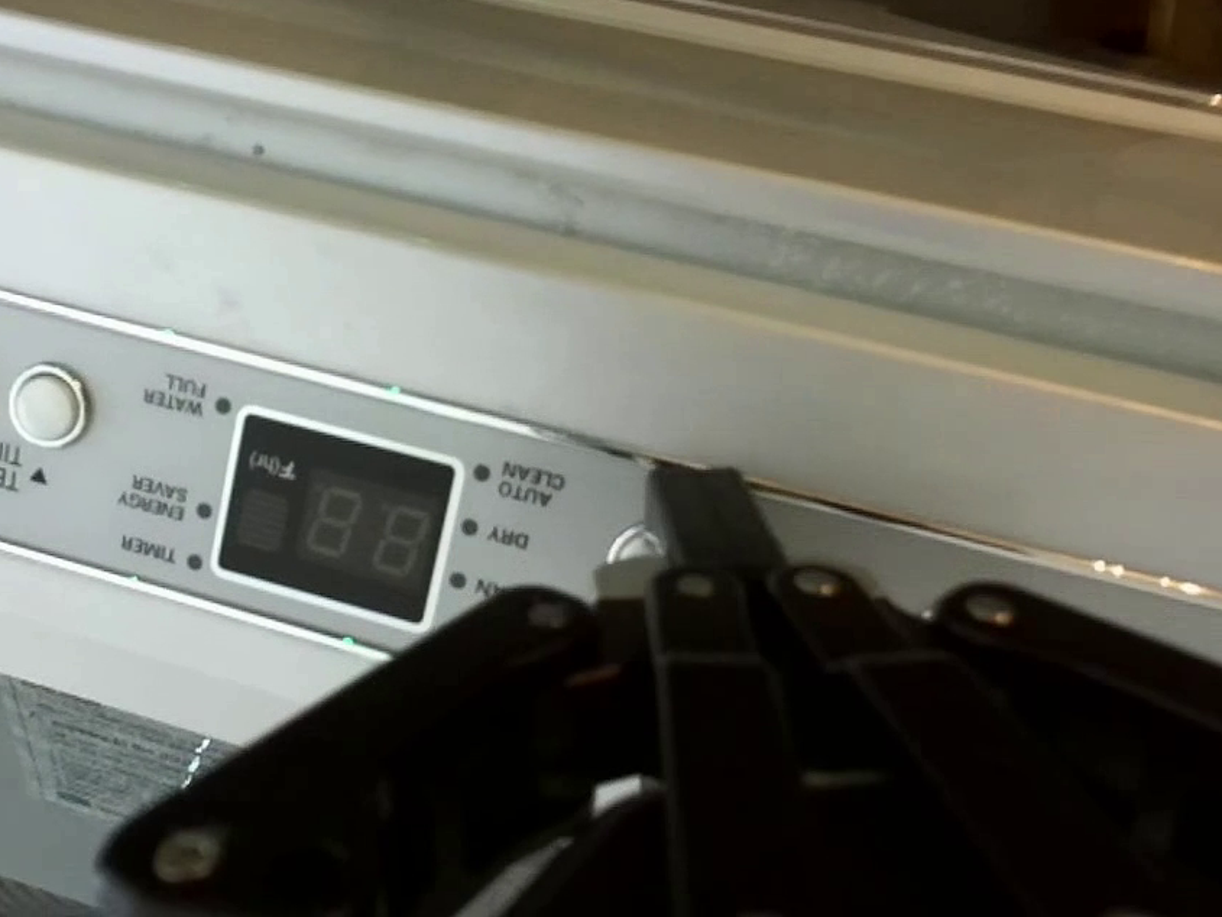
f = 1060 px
I'm curious how wide the dark display at [334, 524] is.
Answer: 40 mm
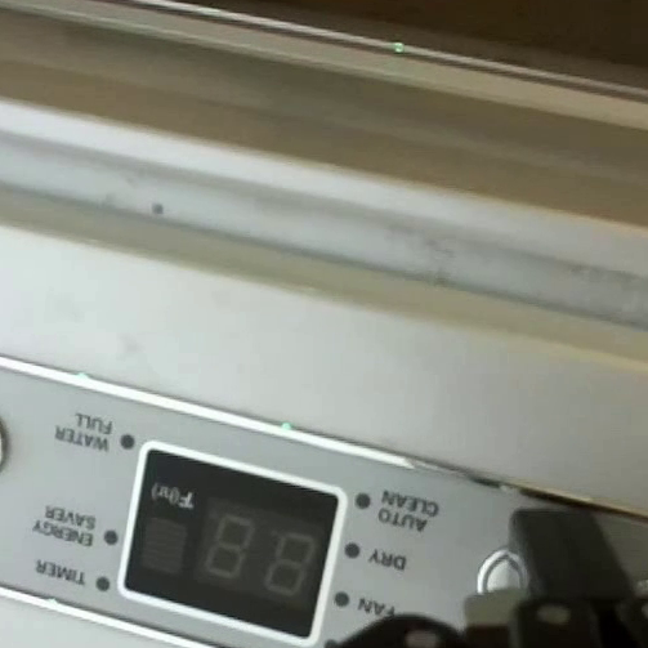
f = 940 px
I'm curious how wide the display at [232, 527] is.
Answer: 41 mm
